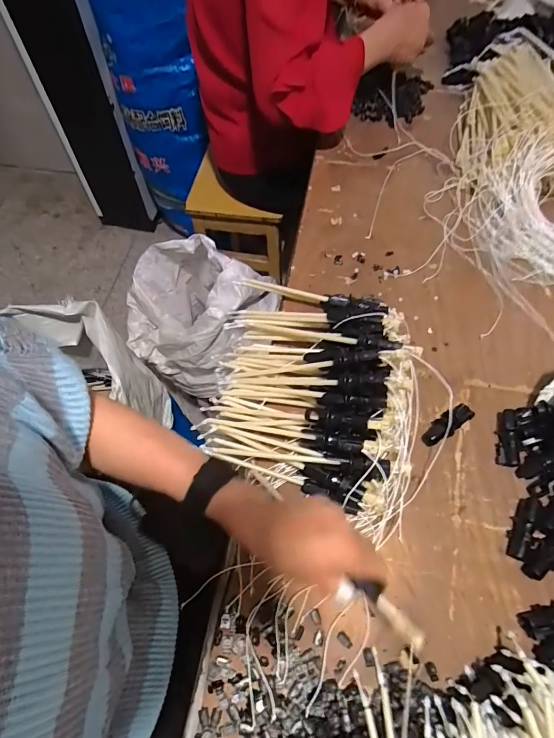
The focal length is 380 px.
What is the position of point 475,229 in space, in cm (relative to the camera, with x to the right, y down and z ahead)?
(29.4, -20.0, 62.2)

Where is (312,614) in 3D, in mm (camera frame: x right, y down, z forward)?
(34, 250, 353)

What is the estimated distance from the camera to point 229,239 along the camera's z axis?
1021mm

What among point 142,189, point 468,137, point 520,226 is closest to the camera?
point 520,226

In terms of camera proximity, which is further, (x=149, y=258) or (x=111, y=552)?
(x=149, y=258)

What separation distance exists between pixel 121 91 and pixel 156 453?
3.778 feet

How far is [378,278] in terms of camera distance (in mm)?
582

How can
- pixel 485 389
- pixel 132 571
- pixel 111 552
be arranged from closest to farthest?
1. pixel 111 552
2. pixel 132 571
3. pixel 485 389

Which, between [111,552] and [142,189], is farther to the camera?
[142,189]

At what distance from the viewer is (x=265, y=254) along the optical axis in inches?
40.32

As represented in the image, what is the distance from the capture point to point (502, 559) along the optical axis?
39.1 centimetres

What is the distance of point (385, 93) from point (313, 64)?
233mm

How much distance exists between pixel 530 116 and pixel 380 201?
0.240 meters

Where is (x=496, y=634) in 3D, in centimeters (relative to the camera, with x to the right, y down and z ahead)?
(21.6, 26.5, 35.6)

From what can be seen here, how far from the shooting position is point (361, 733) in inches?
11.88

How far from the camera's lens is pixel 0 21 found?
108.7 cm

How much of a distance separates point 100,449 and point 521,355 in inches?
20.49

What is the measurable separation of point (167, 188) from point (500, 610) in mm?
1359

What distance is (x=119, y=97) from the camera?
3.596 feet

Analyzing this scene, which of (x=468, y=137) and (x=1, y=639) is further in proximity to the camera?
(x=468, y=137)

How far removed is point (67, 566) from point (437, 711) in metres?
0.353

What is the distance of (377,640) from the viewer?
0.347 meters

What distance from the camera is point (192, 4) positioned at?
0.741m
